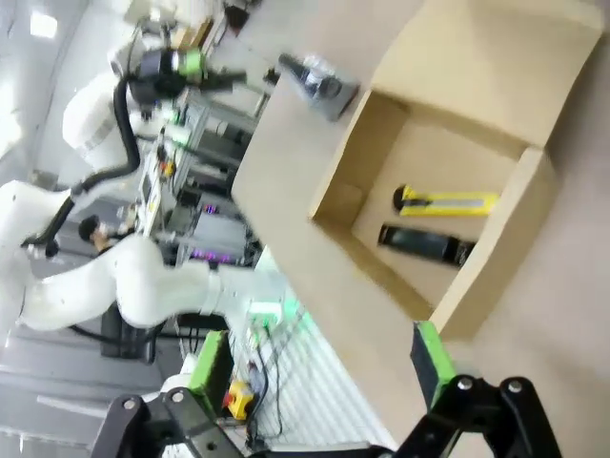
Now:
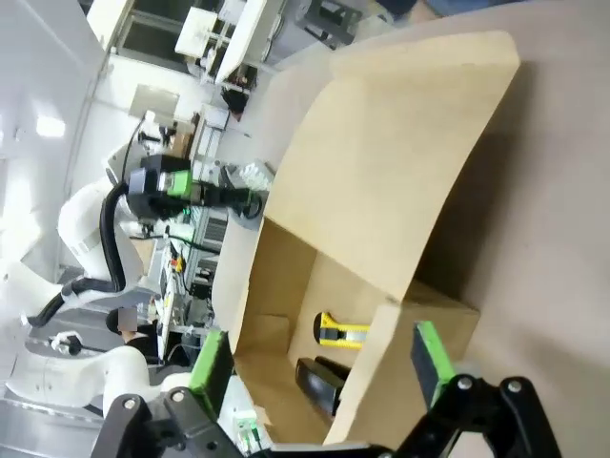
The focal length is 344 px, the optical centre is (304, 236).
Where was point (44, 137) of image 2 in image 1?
[35, 37]
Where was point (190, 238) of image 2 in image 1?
[184, 142]
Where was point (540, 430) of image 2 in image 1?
on the gripper
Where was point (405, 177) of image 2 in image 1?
[534, 73]
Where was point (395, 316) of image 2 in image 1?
[537, 160]
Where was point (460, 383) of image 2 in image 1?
on the gripper
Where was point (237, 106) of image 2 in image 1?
[237, 22]
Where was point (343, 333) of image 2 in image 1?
[430, 203]
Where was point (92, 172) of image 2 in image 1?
[77, 76]
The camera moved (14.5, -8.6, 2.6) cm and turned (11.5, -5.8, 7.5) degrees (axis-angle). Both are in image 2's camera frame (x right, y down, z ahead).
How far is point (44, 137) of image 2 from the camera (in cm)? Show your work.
In image 1: (35, 37)
Lens distortion: too large to triangulate
Estimated depth ≈ 313.7 cm
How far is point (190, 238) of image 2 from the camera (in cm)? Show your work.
In image 1: (184, 142)
Lens distortion: too large to triangulate
Estimated depth ≈ 205.3 cm
